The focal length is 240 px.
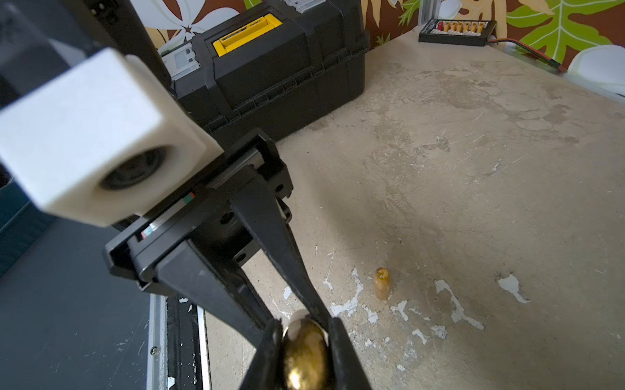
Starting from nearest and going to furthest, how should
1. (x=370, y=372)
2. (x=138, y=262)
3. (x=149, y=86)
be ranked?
1. (x=149, y=86)
2. (x=138, y=262)
3. (x=370, y=372)

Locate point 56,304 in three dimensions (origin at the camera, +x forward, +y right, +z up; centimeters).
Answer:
(41.0, -46.8, -18.7)

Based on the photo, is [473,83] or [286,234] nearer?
[286,234]

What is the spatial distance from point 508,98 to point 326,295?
45.8 centimetres

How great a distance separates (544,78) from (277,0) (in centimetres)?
51.3

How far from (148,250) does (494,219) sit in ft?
1.294

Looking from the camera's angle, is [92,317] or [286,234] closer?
[286,234]

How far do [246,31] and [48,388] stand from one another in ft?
2.021

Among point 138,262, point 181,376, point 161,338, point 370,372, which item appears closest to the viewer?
point 138,262

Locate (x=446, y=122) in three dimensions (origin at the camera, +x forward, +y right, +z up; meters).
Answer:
(0.447, 0.242, 0.123)

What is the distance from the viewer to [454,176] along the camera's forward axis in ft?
1.258

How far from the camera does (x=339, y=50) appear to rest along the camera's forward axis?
0.442 metres

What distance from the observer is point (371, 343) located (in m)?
0.286

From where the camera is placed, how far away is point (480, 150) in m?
0.399

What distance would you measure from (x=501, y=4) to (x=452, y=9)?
13.2 cm

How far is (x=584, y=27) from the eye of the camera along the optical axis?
430 millimetres

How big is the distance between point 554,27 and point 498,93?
15.7 centimetres

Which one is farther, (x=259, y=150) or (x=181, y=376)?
(x=181, y=376)

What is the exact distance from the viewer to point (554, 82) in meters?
0.443

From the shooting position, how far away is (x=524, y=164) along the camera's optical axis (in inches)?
14.55

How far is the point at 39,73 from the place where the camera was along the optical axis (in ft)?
0.148

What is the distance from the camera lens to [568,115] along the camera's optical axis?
39.9 cm

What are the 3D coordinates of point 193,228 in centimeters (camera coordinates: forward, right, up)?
(11.3, -5.8, -1.5)
